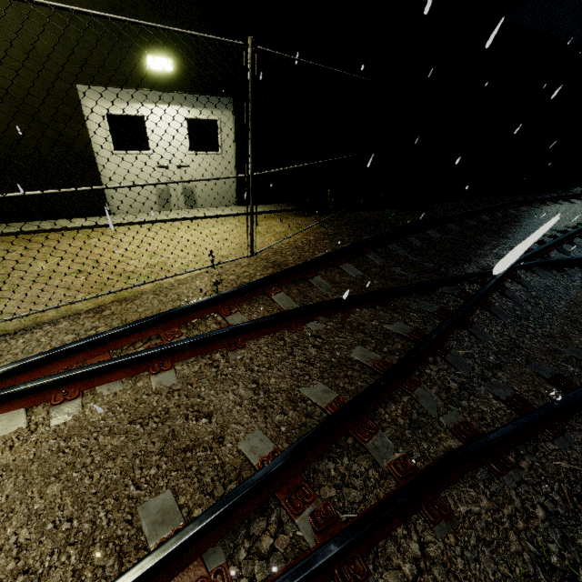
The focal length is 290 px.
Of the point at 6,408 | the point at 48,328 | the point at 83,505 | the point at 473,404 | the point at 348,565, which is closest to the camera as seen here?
the point at 348,565

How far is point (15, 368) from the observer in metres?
2.56

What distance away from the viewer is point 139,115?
6.11 metres

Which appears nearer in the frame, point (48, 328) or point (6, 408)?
point (6, 408)

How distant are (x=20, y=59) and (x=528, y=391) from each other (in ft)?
29.0

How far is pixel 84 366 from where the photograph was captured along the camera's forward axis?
2.63m

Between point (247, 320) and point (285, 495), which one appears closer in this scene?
point (285, 495)

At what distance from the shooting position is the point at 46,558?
1689 mm

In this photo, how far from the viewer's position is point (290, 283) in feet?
14.5

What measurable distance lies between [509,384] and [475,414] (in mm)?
702

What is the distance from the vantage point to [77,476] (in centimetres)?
206

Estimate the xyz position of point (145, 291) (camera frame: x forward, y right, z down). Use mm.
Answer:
(4234, -2111, 7)

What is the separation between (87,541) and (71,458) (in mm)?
614

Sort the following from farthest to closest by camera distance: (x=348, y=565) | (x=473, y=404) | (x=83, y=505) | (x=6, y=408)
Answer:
(x=473, y=404) → (x=6, y=408) → (x=83, y=505) → (x=348, y=565)

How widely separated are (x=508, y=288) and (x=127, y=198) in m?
7.87

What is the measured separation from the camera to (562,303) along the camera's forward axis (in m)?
4.56

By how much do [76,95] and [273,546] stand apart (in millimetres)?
7512

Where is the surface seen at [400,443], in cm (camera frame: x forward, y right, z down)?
(241, 91, 126)

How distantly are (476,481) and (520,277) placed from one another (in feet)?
13.2

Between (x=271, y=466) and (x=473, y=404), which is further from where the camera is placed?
(x=473, y=404)

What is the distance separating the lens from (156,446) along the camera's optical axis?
2.27m

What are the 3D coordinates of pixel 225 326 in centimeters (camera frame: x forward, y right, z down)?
(345, -78, 43)

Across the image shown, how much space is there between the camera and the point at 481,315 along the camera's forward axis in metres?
4.00
